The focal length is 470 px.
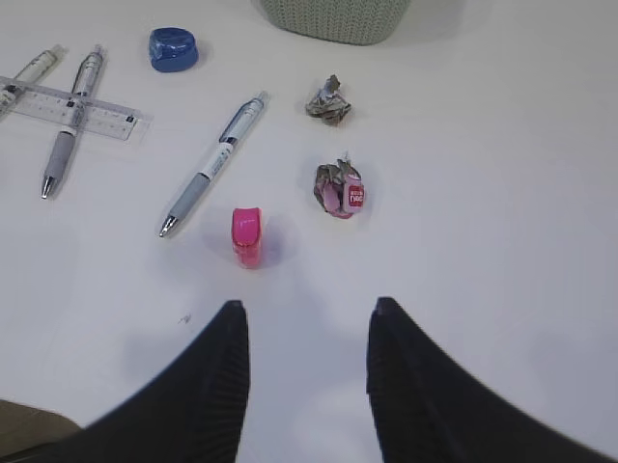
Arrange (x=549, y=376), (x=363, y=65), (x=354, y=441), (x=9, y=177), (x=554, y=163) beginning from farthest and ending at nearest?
(x=363, y=65) > (x=554, y=163) > (x=9, y=177) > (x=549, y=376) > (x=354, y=441)

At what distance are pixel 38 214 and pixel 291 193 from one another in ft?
0.611

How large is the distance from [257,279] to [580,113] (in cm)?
31.2

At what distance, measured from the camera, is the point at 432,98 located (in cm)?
41.4

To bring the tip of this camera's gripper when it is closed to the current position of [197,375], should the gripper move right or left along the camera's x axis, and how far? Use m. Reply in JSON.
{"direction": "left", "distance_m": 0.018}

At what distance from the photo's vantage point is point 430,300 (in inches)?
13.14

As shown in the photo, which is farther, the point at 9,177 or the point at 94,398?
the point at 9,177

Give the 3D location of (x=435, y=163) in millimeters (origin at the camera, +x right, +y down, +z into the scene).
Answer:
(102, -40, 385)

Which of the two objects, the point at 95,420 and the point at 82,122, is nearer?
the point at 95,420

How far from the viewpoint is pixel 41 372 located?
0.304 metres

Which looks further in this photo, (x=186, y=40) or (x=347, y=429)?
(x=186, y=40)

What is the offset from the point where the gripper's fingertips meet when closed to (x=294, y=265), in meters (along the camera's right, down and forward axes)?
(-0.010, 0.013, 0.221)

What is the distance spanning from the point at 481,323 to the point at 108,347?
9.86 inches

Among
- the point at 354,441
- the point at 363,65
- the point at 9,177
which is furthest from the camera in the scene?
the point at 363,65

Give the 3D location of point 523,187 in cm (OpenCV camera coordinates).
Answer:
(16.9, -2.0, 37.8)

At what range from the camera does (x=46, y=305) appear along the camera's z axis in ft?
1.058

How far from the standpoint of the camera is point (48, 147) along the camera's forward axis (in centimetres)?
37.6

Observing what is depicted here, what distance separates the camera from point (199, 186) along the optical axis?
0.356 meters

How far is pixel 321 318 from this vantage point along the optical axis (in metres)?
0.326

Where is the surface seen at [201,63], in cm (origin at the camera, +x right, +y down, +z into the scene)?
(-9.7, -13.3, 42.1)

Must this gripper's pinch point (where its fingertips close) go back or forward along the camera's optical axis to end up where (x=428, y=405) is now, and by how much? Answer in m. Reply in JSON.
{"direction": "back", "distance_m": 0.048}

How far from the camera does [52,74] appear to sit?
407mm

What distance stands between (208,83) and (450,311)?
27.1 cm

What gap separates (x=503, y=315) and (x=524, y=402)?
5.6cm

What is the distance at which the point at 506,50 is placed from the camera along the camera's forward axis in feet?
1.452

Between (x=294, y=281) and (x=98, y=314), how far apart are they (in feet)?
0.439

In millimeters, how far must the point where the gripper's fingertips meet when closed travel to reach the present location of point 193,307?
223
